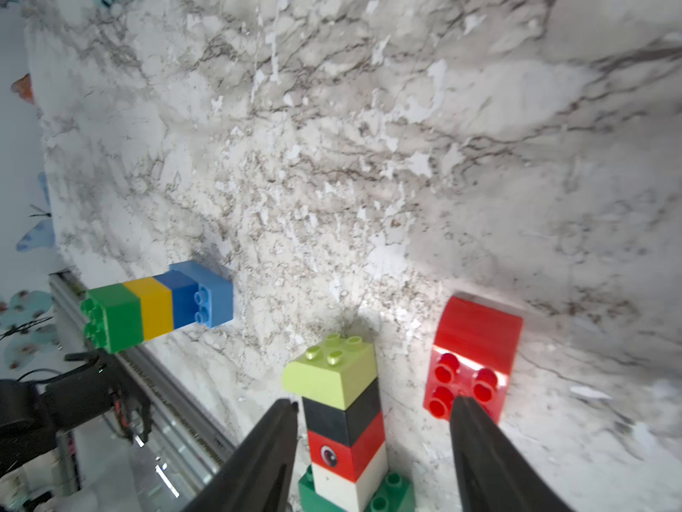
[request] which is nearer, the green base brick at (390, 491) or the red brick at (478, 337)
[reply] The red brick
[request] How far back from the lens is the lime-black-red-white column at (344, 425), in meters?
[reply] About 0.146 meters
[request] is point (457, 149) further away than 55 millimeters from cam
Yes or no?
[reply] Yes
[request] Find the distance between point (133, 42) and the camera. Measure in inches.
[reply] About 10.7 inches
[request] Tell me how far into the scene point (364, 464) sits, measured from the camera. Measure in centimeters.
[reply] About 15.5 centimeters
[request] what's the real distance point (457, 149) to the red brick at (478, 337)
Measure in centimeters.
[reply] About 7.5 centimeters
